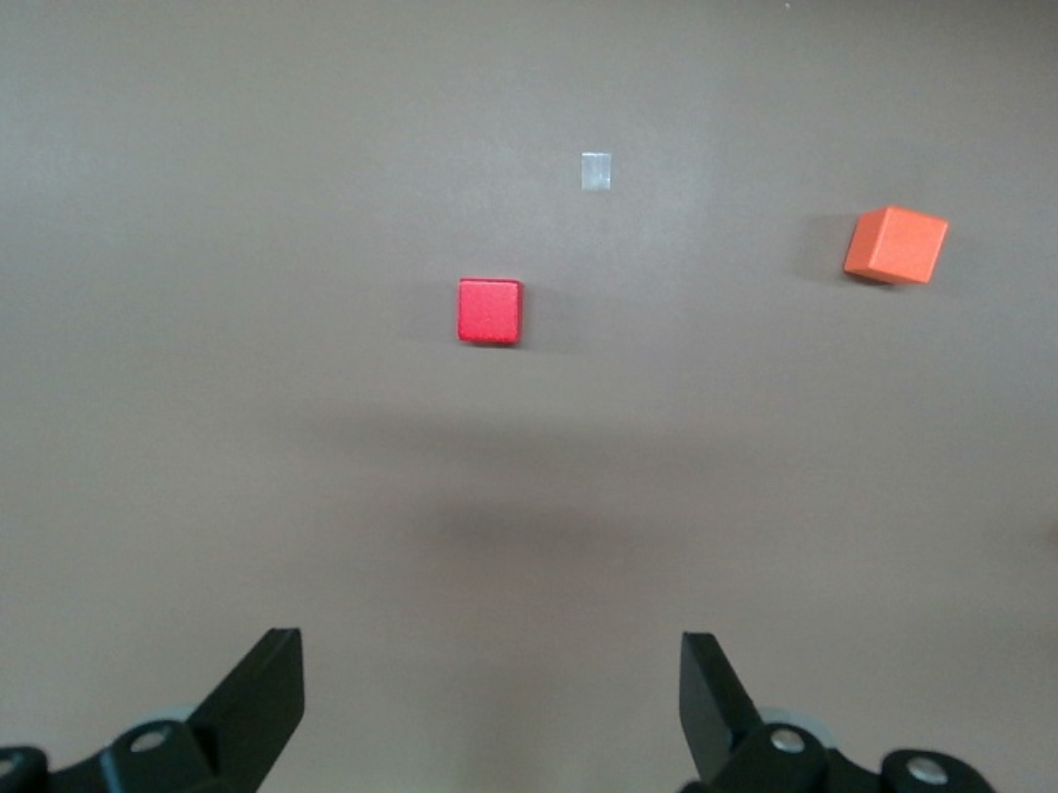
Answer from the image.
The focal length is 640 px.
**Question:** Would you say the red block at (490,311) is wider than 40 mm?
**Answer:** yes

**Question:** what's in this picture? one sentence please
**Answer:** a red block and an orange block sit on a plain grey surface near a small shiny square patch, with two black gripper fingers at the bottom edge.

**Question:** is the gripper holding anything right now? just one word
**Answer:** no

